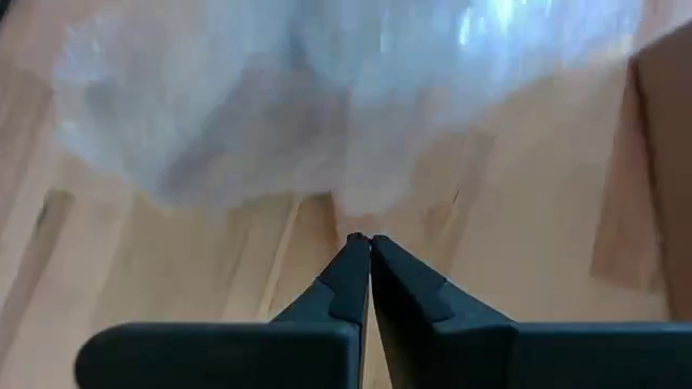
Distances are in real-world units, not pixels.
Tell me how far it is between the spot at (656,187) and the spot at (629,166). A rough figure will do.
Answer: 2 centimeters
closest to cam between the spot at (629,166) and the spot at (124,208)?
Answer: the spot at (124,208)
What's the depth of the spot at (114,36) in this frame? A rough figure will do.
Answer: 19 centimeters
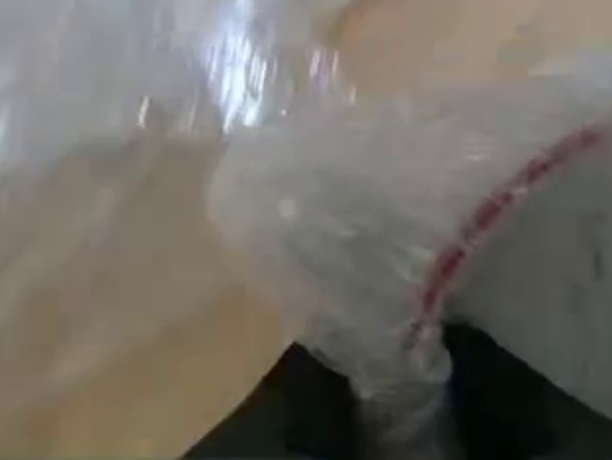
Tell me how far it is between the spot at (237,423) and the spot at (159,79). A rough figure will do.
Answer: 10 centimeters
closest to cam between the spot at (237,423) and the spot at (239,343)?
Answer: the spot at (237,423)
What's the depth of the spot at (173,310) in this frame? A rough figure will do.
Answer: 15 centimeters
